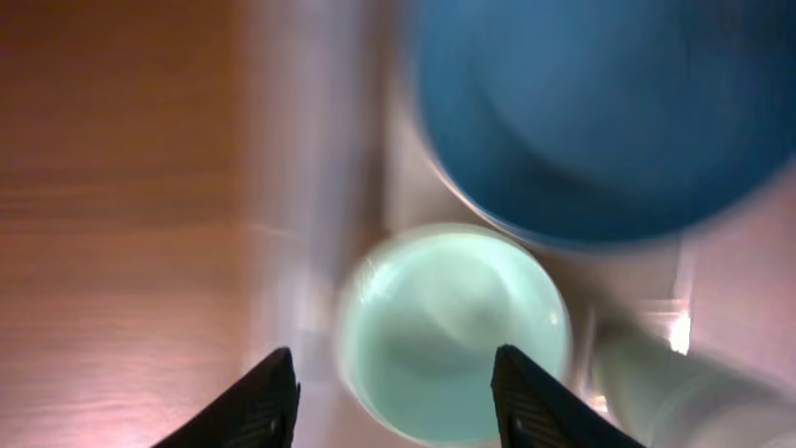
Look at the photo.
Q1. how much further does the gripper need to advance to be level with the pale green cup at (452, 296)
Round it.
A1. The pale green cup at (452, 296) is 0.16 m ahead.

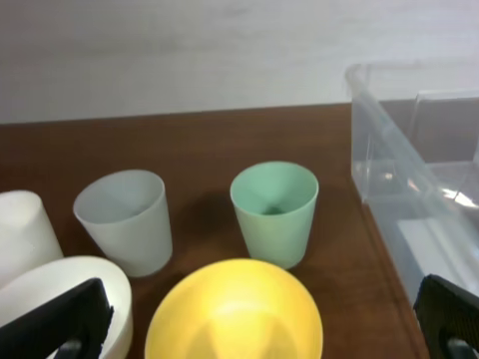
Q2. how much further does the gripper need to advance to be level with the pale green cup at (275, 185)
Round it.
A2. The pale green cup at (275, 185) is 0.22 m ahead.

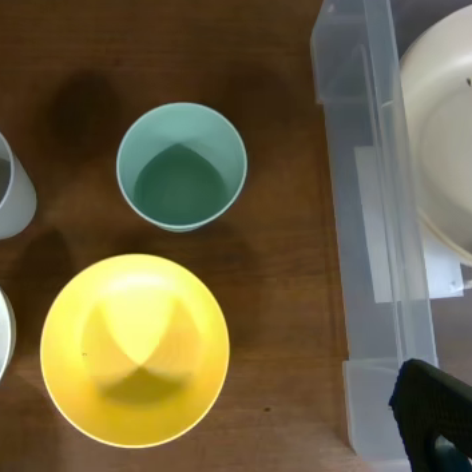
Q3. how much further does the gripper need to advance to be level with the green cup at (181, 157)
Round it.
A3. The green cup at (181, 157) is 0.25 m ahead.

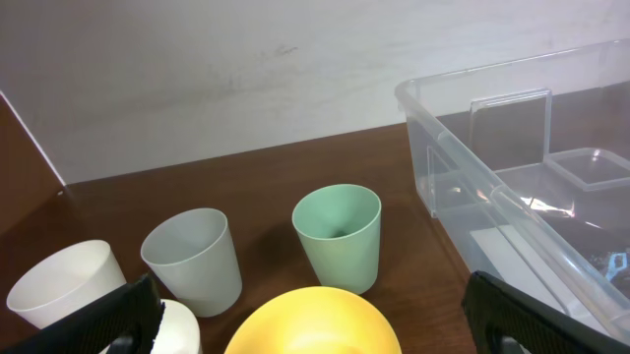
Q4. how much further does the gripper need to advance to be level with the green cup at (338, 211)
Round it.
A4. The green cup at (338, 211) is 0.20 m ahead.

